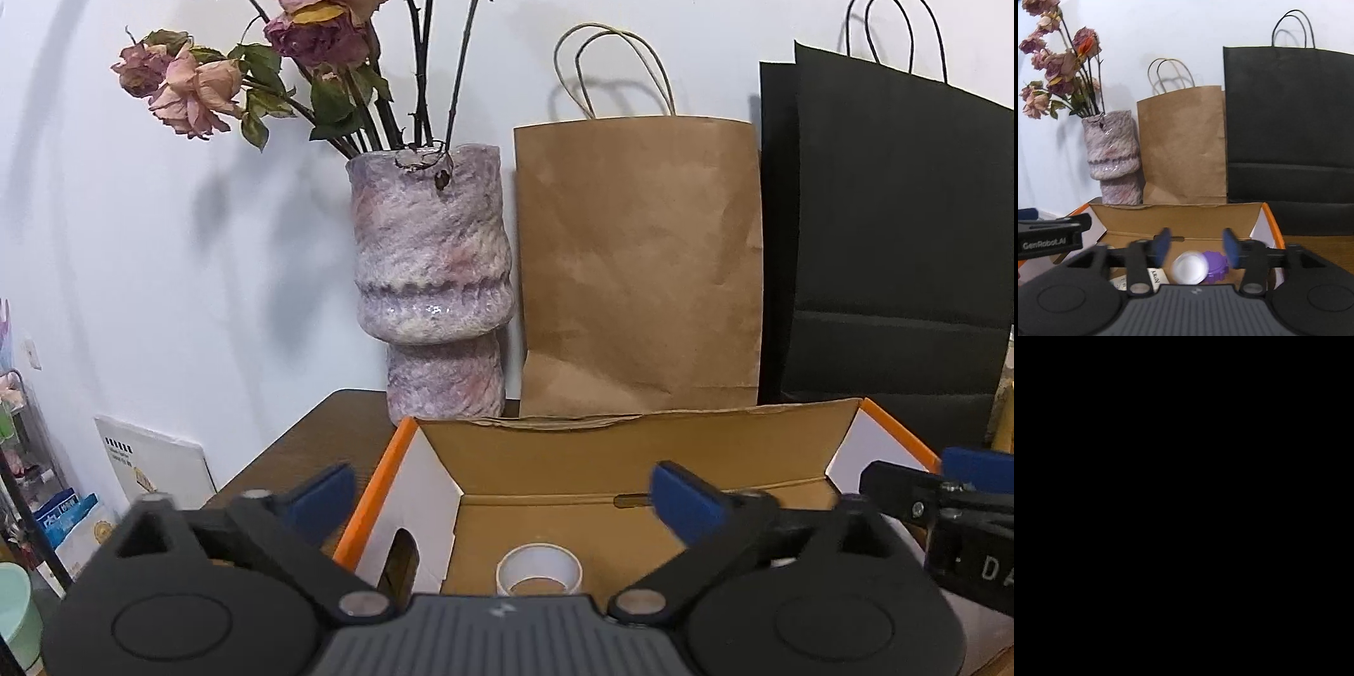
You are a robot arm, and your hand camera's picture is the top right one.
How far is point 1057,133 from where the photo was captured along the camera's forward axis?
0.630 metres

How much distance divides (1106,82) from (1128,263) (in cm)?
54.1

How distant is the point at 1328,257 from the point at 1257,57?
1.097 ft

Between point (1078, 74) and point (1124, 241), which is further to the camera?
point (1078, 74)

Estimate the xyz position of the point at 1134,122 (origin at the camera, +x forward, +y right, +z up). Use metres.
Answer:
(0.476, -0.131, 0.120)

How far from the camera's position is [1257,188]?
301 millimetres

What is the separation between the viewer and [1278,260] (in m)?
0.076

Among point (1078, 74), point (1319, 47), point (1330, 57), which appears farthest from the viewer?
point (1078, 74)

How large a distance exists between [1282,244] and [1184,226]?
0.178 m

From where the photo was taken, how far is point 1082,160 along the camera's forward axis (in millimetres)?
606

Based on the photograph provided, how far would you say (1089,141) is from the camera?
0.389 metres

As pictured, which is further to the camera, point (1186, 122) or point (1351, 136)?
point (1186, 122)

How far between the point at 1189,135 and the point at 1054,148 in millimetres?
623

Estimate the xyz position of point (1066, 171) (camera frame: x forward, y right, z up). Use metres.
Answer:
(0.660, -0.478, -0.001)

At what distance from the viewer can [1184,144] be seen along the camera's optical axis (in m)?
0.378

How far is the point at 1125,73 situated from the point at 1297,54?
411 millimetres

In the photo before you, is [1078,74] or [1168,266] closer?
[1168,266]

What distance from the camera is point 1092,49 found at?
0.905 ft

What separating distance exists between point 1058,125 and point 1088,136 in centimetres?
37.8

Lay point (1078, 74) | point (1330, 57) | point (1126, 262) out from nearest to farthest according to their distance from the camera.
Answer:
point (1126, 262) → point (1330, 57) → point (1078, 74)

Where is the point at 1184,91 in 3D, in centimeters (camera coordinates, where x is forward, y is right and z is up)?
(36.2, -0.4, 15.4)

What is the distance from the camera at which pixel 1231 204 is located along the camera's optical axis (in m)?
0.286

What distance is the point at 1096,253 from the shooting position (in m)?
0.076
